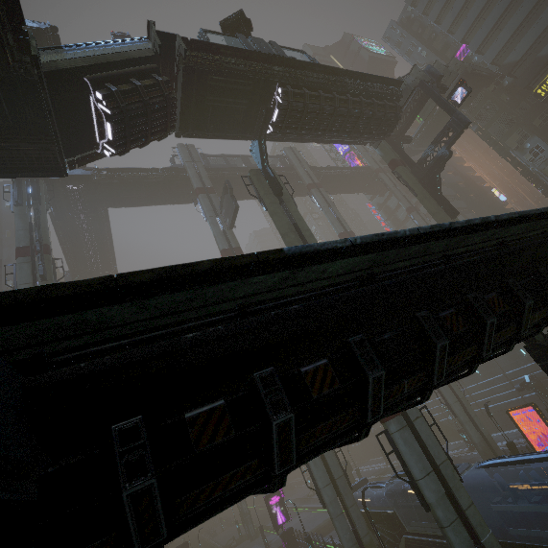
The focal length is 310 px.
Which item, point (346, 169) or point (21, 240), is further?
point (346, 169)

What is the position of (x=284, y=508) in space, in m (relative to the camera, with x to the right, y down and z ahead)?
(1.27, 26.45, 34.80)

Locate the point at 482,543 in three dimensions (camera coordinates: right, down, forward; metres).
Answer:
(8.62, 11.12, 12.44)

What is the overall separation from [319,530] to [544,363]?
1709 inches

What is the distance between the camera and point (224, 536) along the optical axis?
59.7 meters

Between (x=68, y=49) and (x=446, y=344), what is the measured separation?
19.0m

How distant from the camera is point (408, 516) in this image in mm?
21567

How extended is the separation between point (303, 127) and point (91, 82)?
43.9 feet

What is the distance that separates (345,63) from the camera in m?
68.8

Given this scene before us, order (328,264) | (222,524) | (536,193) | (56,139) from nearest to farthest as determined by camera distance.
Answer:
1. (328,264)
2. (56,139)
3. (222,524)
4. (536,193)

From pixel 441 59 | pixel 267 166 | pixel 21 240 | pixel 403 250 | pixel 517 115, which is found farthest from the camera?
pixel 441 59

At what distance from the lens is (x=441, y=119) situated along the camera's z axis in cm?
4359

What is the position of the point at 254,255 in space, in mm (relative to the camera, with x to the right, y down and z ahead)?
(-184, -185, 3054)

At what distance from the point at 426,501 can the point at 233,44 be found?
93.0ft

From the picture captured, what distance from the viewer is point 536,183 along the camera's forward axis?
39837 mm

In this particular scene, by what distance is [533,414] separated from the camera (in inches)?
1341

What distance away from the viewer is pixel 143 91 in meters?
15.2

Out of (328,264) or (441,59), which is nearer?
(328,264)

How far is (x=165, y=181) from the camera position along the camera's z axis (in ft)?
123

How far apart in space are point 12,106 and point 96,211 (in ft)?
85.7

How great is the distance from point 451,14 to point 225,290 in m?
59.7

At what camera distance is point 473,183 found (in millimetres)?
56686

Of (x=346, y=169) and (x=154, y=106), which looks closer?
(x=154, y=106)
